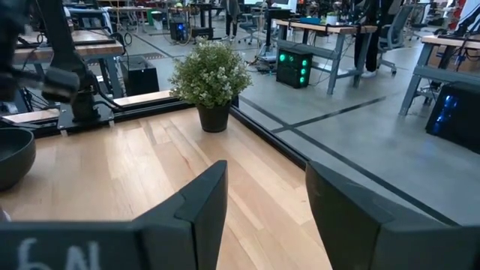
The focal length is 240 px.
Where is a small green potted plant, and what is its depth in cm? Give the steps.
Pixel: (211, 78)
Opposite edges: (189, 103), (240, 56)
Apparent size = sqrt((240 - 189)**2 + (103 - 56)**2) = 69 px
Real size ~ 16.3 cm
Depth = focal length * real size / apparent size = 240 * 16.3 / 69 = 56.7 cm
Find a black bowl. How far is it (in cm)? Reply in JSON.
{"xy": [17, 139], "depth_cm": 45.5}
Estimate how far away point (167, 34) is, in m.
5.430
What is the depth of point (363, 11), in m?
3.245
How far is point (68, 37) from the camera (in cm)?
51.6
